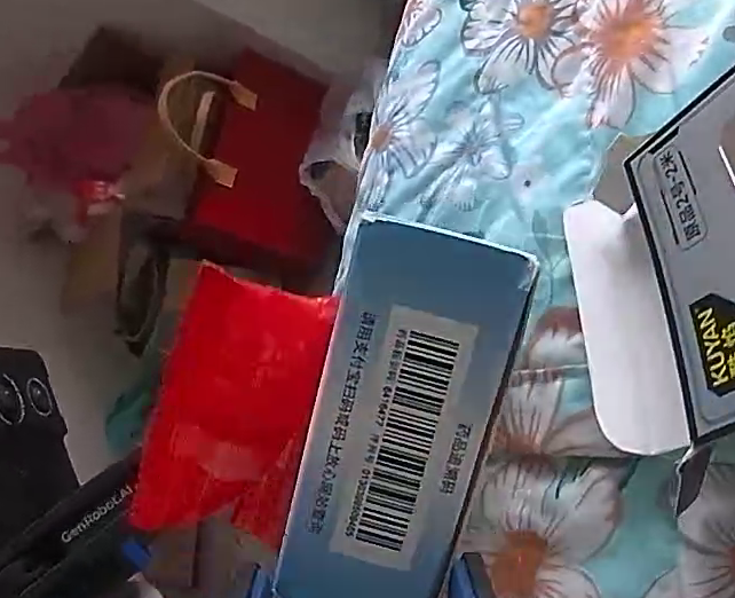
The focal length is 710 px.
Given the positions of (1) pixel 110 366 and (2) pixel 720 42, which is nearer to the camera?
(2) pixel 720 42

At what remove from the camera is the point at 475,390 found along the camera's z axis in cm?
10.8

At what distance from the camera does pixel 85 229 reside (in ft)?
4.169

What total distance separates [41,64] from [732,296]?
137.8 centimetres

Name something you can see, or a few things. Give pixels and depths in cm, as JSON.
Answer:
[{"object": "blue medicine box", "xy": [409, 434], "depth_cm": 11.1}]

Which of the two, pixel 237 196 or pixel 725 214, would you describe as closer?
pixel 725 214

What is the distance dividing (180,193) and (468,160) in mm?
1000

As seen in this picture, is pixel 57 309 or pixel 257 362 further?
pixel 57 309

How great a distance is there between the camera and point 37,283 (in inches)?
54.15

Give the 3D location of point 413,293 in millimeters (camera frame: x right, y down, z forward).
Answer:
(7, -1, 110)

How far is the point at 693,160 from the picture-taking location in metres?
0.154

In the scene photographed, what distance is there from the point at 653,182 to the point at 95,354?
1437 mm

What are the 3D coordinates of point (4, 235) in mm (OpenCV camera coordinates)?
(-756, -156, 1341)

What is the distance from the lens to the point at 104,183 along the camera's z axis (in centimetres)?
122.5

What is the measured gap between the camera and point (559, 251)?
211 mm

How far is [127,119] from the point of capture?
4.009 ft

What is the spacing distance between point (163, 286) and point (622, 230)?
1153 millimetres

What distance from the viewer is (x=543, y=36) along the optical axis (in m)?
0.244
